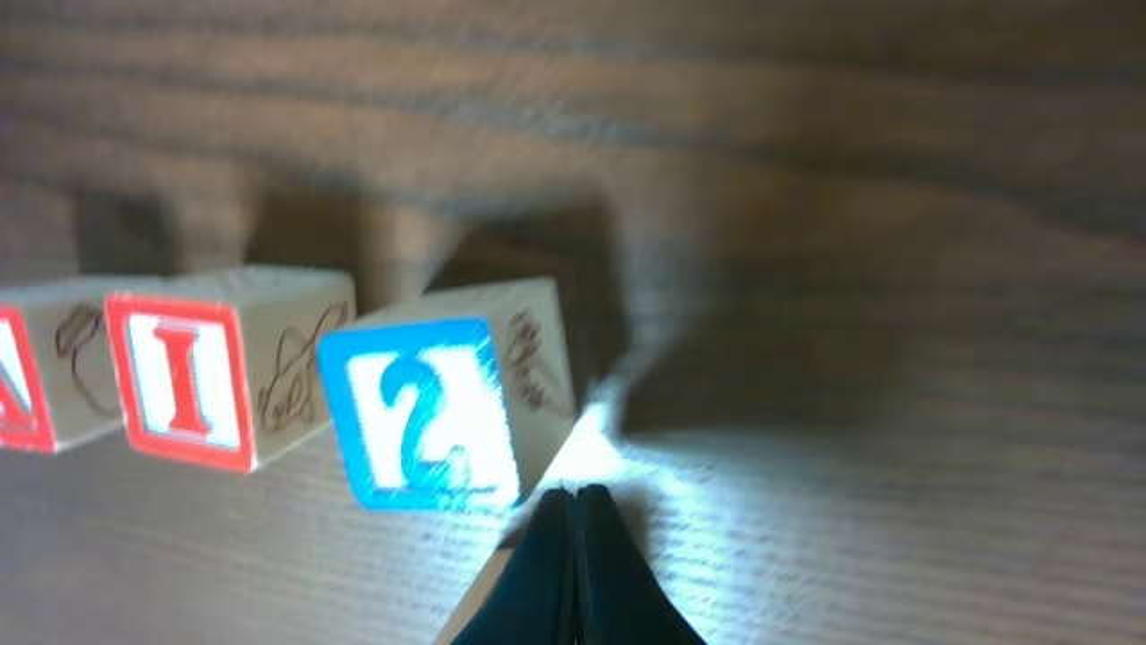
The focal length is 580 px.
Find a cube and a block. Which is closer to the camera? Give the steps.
Cube: at (58, 377), depth ≈ 11.2 cm
Block: at (448, 382), depth ≈ 8.1 cm
Compare the depths: 8.1 < 11.2
Closer: block
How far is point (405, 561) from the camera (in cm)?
13.3
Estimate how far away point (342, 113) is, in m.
0.111
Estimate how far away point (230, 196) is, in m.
0.123
